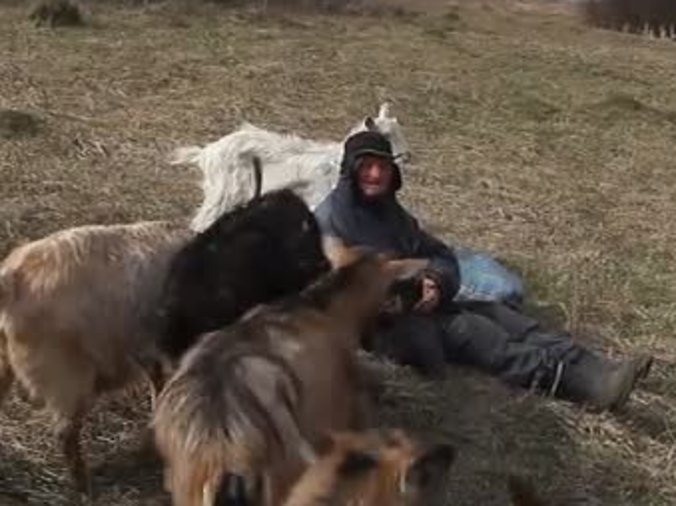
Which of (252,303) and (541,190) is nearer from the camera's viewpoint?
(252,303)

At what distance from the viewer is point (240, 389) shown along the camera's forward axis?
3.29 meters

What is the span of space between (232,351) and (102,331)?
31.4 inches

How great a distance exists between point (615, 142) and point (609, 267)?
13.7 ft

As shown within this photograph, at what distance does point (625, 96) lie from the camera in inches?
518

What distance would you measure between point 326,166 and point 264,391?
356 centimetres

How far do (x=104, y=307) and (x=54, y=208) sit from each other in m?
2.68

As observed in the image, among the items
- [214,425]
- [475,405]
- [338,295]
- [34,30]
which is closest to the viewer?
[214,425]

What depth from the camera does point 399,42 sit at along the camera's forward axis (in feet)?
52.9

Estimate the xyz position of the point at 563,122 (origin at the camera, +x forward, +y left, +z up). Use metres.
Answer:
(11.52, -2.15, 1.24)

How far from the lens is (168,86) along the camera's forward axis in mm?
10840

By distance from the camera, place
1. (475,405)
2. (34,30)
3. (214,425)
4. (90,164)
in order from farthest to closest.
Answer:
1. (34,30)
2. (90,164)
3. (475,405)
4. (214,425)

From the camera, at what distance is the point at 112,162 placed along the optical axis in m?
8.01

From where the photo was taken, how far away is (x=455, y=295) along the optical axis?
5.44m

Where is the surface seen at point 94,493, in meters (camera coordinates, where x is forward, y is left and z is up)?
(4.17, 0.82, -0.81)

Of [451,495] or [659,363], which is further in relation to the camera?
[659,363]

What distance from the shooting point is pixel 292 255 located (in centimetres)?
450

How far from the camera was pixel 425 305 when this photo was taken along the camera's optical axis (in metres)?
5.10

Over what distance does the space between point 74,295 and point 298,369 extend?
90 cm

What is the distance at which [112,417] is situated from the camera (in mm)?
4667

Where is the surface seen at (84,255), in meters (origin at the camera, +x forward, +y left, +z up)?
(4.18, 0.86, -0.01)

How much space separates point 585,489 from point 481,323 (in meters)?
0.96

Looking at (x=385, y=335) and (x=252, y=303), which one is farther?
(x=385, y=335)
